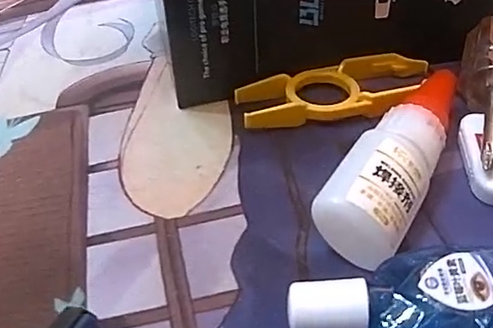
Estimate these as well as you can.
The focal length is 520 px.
In a left-right mirrored copy of the photo, which side of the blue eye-drop bottle near (439, 306) is the white glue bottle near (364, 207) on, left or right?
Answer:
Right.
Would the orange cap near (434, 94) lead if the orange cap near (434, 94) and the blue eye-drop bottle near (439, 306) got reeled in toward the camera together?
Answer:
No.
Hooking the white glue bottle near (364, 207) and towing it leftward across the picture would take it which way, away from the centre or toward the centre?
Answer:
Toward the centre.
If I flick the blue eye-drop bottle near (439, 306) sideways toward whichever left-or-right border of the image is closest, does it go left or right?
Answer:
Right.
